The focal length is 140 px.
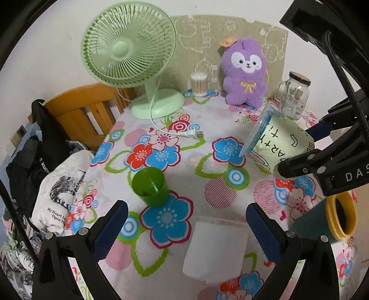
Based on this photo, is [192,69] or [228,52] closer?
[228,52]

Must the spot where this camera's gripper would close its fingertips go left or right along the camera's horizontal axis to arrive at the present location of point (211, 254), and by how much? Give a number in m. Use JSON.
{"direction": "right", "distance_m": 0.026}

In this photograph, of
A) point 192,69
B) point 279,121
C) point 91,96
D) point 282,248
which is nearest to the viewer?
point 282,248

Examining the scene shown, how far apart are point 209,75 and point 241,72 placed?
0.437 feet

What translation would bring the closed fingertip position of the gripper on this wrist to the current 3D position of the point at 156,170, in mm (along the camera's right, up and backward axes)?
(-45, 21, -83)

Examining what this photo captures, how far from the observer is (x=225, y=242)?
0.402ft

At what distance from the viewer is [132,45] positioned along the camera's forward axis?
18.7cm

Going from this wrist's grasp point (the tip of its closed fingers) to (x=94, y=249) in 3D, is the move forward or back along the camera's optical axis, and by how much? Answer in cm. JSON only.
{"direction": "back", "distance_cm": 7.6}

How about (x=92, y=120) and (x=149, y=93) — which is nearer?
(x=149, y=93)

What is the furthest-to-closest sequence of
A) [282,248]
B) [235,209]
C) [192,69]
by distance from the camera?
[192,69], [235,209], [282,248]

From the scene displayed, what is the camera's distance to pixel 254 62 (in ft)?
0.95

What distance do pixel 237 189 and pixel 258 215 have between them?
145mm

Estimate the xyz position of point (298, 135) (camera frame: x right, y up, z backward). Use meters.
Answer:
(0.110, 0.025, -0.104)

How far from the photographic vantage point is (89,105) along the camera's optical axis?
0.49 meters

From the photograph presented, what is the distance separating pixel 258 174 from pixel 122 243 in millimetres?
264

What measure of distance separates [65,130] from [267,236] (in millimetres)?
982

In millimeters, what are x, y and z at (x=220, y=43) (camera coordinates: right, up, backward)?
(104, 350, -303)

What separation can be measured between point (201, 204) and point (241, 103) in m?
0.32

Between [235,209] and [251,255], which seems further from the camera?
[235,209]

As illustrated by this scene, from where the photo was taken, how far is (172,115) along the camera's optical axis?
37.8 cm

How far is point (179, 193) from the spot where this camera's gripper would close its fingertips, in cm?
10.4

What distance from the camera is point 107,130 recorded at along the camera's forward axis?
0.61 m

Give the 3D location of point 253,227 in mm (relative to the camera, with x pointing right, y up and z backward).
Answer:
(52, -51, -92)

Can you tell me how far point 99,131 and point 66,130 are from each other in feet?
0.89

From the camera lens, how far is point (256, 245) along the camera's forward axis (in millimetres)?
163

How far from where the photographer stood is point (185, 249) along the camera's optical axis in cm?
17.4

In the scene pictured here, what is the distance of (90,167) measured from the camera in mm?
286
